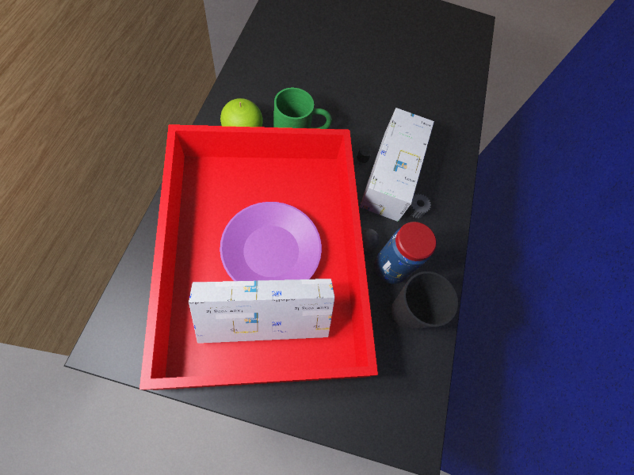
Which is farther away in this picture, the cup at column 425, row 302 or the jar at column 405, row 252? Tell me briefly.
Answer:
I think the cup.
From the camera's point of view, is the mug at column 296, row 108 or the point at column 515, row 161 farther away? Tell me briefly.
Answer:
the point at column 515, row 161
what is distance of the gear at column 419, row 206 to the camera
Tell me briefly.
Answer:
691mm, roughly.
